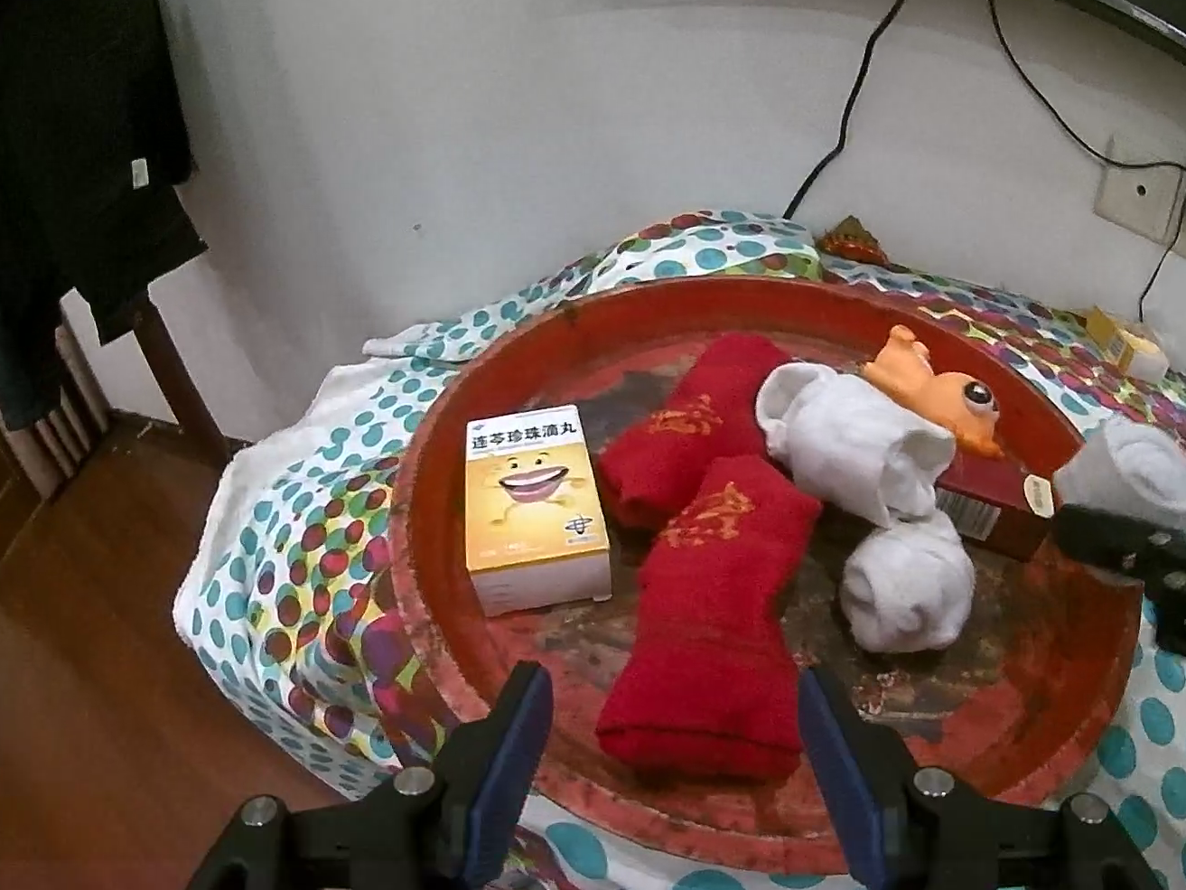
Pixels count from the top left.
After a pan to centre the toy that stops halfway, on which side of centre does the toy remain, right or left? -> Right.
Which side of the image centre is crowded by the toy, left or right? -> Right.
